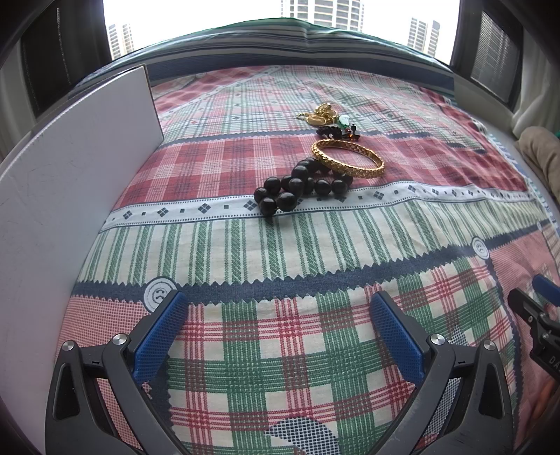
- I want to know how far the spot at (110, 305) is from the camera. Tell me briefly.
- The spot at (110, 305) is at a depth of 3.9 inches.
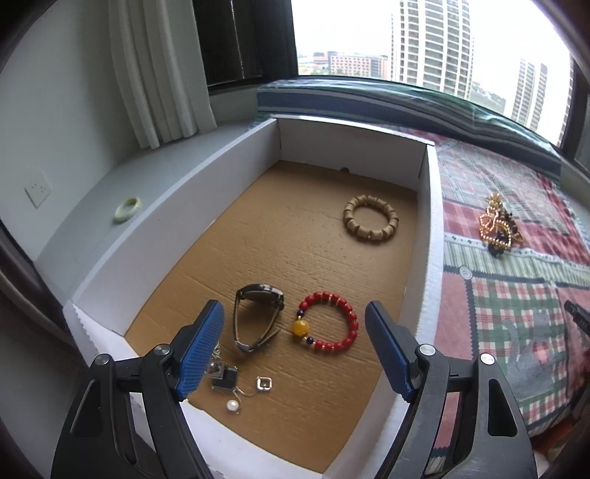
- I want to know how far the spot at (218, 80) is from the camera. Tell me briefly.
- The spot at (218, 80) is at a depth of 29.1 inches.
